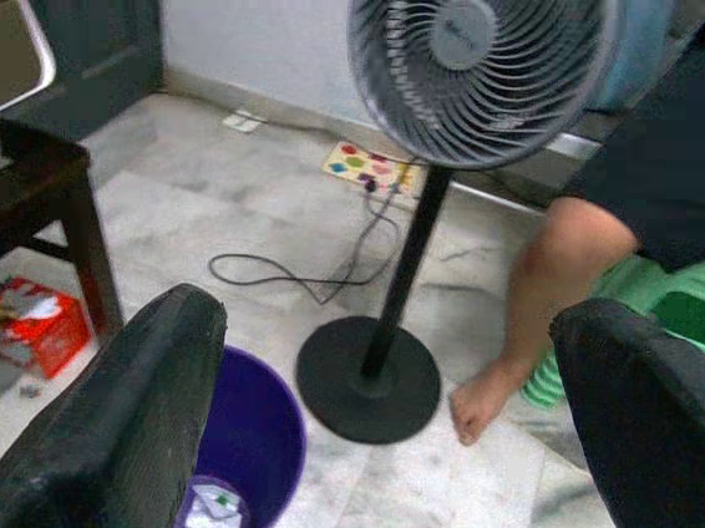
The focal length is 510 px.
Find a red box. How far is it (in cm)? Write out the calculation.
Location: (31, 324)
Edge pixels: (1, 355), (62, 294)
Span in the image = sqrt((62 - 1)^2 + (355 - 294)^2) = 86 px
Actual span: about 14.6 cm
Depth = focal length * actual span / span in the image = 510 * 14.6 / 86 = 86.6 cm
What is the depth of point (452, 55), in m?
0.48
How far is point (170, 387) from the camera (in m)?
0.07
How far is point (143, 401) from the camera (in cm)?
6.5
